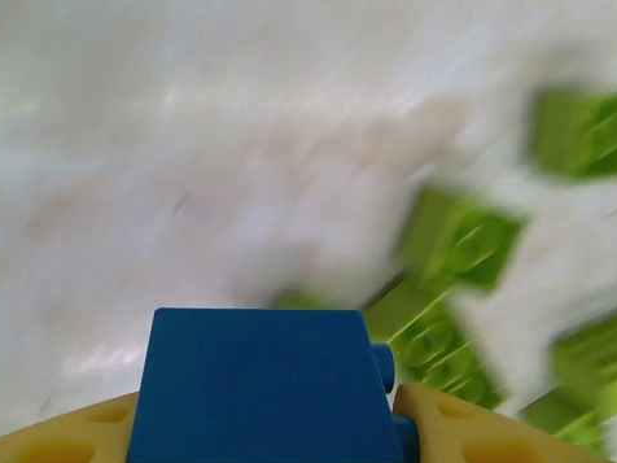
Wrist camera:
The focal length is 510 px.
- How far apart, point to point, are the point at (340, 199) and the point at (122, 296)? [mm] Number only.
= 79
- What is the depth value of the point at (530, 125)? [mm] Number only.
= 198
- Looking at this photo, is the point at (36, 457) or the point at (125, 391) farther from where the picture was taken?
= point at (125, 391)
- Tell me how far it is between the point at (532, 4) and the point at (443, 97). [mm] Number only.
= 45
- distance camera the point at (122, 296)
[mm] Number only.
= 157
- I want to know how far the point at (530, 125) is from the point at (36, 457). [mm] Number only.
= 192
